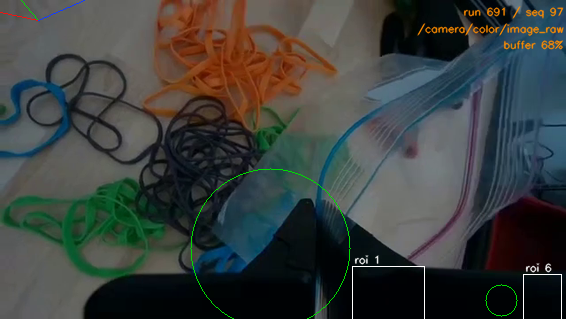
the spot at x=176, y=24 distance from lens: 0.246 m.
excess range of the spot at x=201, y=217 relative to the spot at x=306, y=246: 0.160 m.
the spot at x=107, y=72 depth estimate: 0.222 m.
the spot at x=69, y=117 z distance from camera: 0.205 m.
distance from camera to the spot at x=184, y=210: 0.221 m.
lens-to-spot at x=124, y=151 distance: 0.220 m.
